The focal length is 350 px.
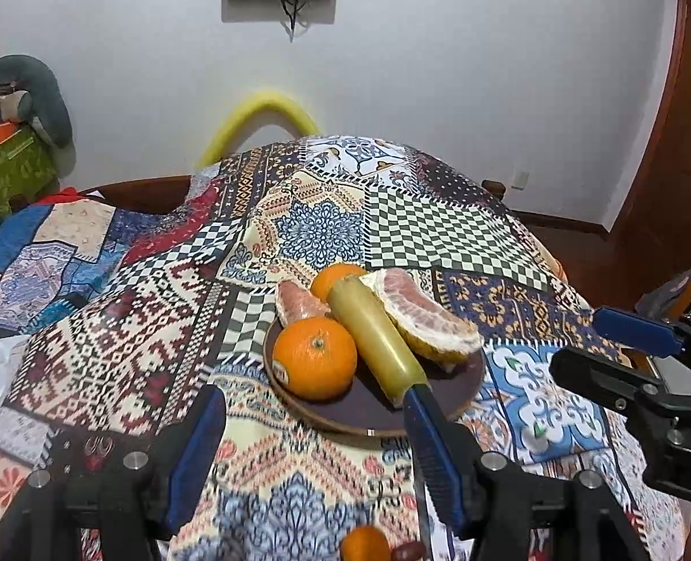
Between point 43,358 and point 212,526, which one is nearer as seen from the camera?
point 212,526

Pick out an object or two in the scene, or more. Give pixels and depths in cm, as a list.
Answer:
- smooth dark glossy plate (361, 411): 24.8 cm
- matt patchwork cloth (316, 229): 46.4 cm
- date (409, 554): 17.1 cm

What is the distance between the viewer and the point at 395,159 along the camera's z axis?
615mm

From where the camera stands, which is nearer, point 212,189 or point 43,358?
point 43,358

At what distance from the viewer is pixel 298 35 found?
1.07 meters

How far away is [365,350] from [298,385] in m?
0.06

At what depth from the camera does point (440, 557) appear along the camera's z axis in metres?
0.17

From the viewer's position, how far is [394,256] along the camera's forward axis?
0.43m

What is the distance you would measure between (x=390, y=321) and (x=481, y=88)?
1448 millimetres

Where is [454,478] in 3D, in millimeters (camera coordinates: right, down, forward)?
(26, 45, 69)

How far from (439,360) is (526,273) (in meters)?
0.26

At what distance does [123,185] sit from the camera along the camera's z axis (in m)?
0.76

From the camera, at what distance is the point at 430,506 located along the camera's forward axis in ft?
0.68

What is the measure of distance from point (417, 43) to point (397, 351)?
134.8cm

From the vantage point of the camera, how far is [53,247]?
60.5cm

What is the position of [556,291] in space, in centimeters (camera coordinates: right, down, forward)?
(30.6, 1.2, 44.7)

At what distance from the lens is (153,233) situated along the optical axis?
0.51m

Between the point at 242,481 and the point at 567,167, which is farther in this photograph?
the point at 567,167
